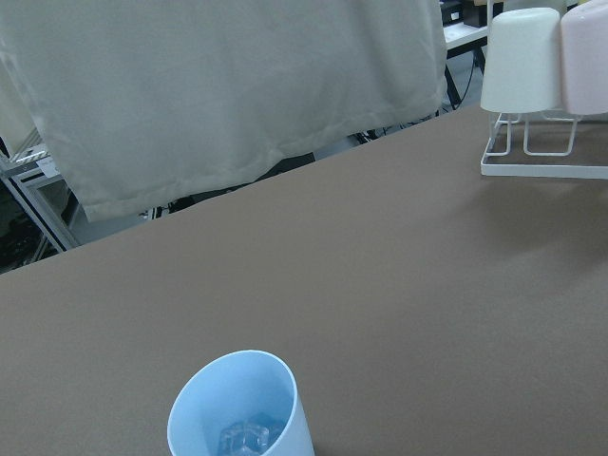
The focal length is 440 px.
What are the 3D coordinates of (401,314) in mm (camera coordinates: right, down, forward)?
(84, 73, 383)

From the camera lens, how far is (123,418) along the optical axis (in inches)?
14.82

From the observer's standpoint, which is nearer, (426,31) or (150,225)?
(150,225)

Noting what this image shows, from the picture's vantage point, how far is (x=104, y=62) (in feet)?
3.385

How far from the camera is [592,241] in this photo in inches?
15.28

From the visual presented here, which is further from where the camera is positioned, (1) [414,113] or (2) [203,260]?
(1) [414,113]

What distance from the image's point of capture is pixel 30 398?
1.395 feet

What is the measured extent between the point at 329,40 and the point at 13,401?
3.293ft

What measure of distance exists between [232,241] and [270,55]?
724 millimetres

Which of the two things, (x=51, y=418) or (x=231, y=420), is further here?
(x=51, y=418)

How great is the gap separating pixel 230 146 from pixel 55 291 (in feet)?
2.297

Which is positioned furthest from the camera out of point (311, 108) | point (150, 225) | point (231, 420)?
point (311, 108)

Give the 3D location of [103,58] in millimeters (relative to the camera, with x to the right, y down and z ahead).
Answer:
(-469, -401, 1027)

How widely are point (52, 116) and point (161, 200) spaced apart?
32.9 cm

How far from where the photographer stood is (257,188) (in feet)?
2.061

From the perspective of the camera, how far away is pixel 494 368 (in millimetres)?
321

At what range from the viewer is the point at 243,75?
1.113m

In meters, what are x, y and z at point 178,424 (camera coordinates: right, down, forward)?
(-0.077, 0.118, 0.268)

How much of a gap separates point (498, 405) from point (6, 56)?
1.174 metres

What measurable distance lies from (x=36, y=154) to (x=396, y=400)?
1.168 m

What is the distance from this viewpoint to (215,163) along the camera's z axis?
3.936ft

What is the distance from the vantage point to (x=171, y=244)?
0.574 m

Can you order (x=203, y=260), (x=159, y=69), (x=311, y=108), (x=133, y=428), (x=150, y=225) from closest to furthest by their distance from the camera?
(x=133, y=428)
(x=203, y=260)
(x=150, y=225)
(x=159, y=69)
(x=311, y=108)
